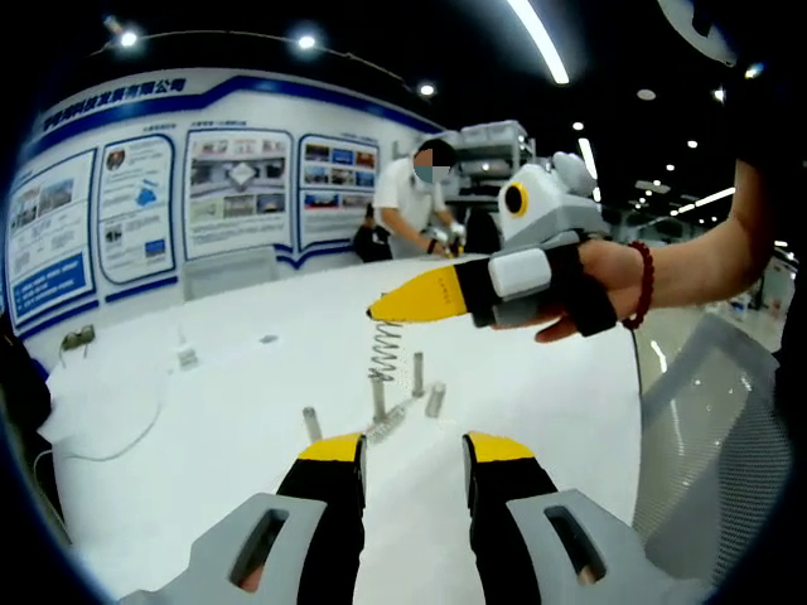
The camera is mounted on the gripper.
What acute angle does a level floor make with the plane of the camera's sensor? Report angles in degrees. 73
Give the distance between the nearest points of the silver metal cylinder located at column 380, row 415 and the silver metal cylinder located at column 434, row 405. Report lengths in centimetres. 4.5
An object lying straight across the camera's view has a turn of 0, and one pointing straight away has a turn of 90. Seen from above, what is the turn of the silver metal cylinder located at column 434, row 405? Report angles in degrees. 73
